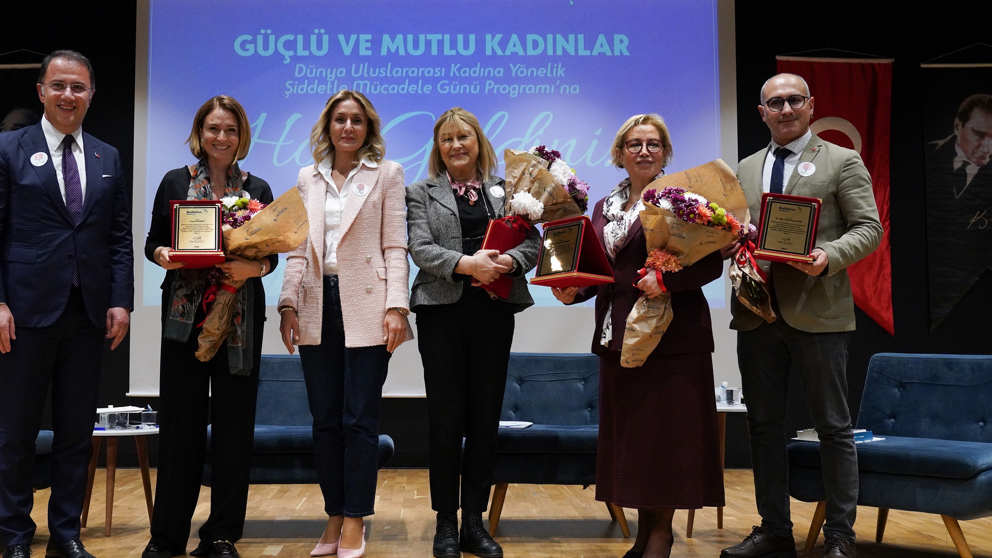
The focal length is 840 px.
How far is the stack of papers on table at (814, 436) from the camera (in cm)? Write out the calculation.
Endpoints: (796, 435), (884, 436)
Real span ≈ 32.8 cm
Span in the image = √((884 − 796)² + (436 − 435)²) = 88 px
Depth = focal length × real span / span in the image = 840 × 32.8 / 88 = 313.1 cm
